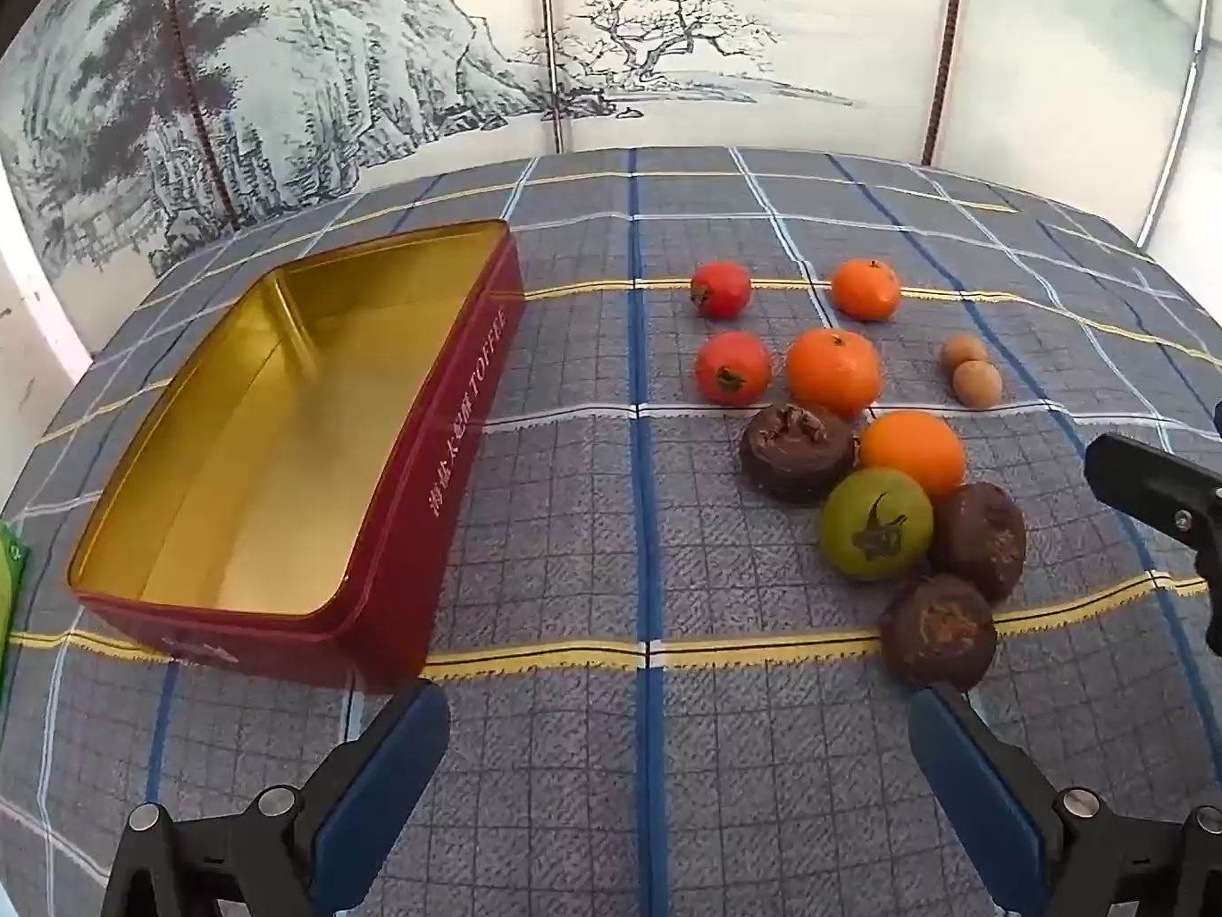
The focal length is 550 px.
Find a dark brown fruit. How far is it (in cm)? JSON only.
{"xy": [981, 536], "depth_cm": 15.9}
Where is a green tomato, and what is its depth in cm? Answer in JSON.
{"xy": [877, 520], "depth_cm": 15.8}
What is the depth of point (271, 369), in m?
0.26
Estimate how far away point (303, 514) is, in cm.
19.8
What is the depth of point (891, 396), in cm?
23.9
